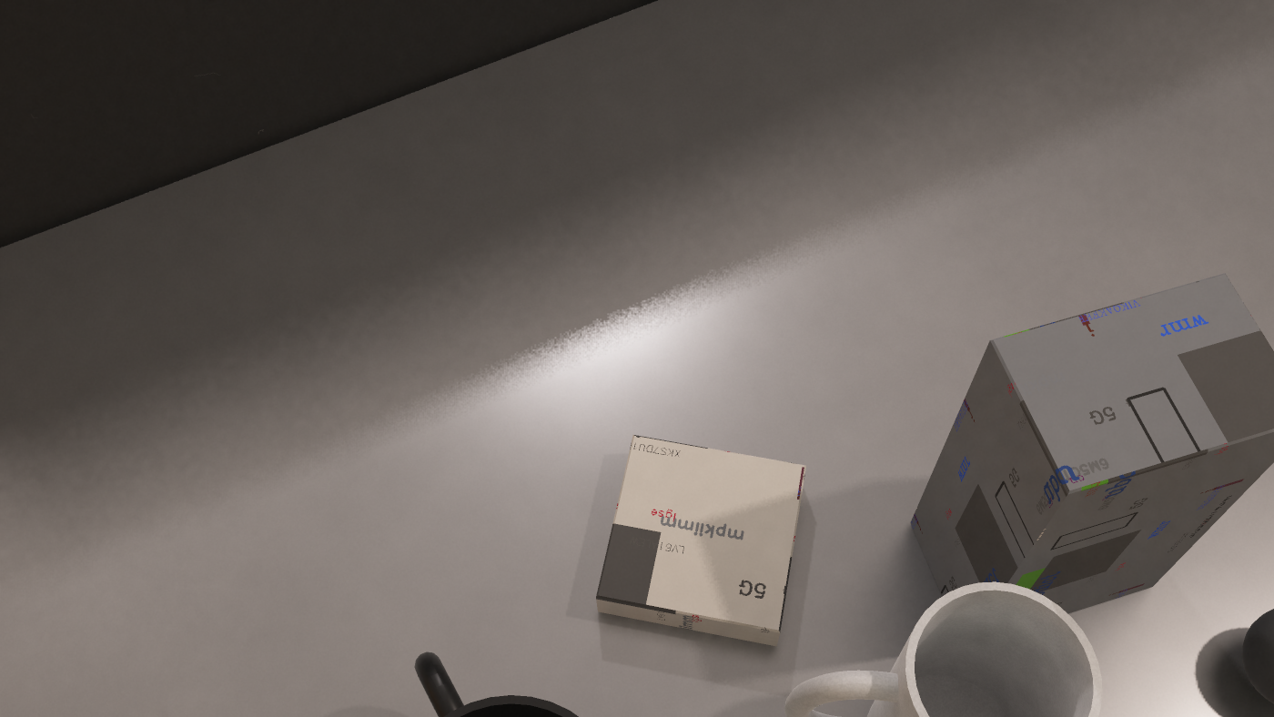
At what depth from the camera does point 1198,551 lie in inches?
23.14

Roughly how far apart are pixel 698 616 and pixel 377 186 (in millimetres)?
289

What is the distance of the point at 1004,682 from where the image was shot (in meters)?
0.53

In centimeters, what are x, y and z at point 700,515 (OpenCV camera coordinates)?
(2.8, 6.8, 57.8)

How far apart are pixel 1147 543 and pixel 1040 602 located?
7.5 cm

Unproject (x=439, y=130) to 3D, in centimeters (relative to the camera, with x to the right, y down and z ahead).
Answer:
(-10.6, -12.2, 70.9)

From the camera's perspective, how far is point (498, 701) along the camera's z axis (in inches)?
18.22

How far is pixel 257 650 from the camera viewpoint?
57.4 cm

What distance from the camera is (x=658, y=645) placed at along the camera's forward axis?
0.57 meters

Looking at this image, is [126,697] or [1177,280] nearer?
[126,697]

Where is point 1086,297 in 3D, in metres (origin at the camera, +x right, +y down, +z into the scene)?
(0.221, -0.030, 0.652)

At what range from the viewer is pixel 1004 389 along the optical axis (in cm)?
45.0

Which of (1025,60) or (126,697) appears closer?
(126,697)

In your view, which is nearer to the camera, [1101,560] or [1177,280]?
[1101,560]

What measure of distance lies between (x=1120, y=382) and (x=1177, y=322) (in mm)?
33

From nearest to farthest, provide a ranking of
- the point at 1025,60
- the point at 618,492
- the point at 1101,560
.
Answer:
the point at 1101,560
the point at 618,492
the point at 1025,60

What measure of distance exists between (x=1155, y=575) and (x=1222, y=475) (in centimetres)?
11.6

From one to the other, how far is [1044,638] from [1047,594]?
56 mm

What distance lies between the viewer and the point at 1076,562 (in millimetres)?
502

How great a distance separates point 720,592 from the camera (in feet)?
1.84

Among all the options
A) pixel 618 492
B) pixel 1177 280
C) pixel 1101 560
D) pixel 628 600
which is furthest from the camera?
pixel 1177 280

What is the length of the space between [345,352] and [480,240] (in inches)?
3.52

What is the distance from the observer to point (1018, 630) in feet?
1.61
